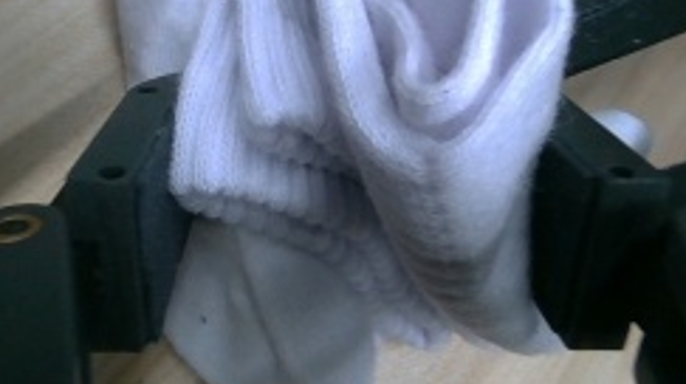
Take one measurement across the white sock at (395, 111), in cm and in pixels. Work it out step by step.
True span ≈ 5.0 cm
Edges: (179, 111), (554, 111)
Span in the image = 554 - 179 = 375 px
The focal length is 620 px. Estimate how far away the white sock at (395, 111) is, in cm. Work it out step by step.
Depth = focal length · true span / span in the image = 620 · 5.0 / 375 = 8.3 cm
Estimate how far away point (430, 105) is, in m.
0.07
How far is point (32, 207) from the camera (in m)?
0.07
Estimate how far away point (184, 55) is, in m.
0.10
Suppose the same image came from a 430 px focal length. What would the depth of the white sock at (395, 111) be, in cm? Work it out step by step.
Depth = focal length · true span / span in the image = 430 · 5.0 / 375 = 5.7 cm
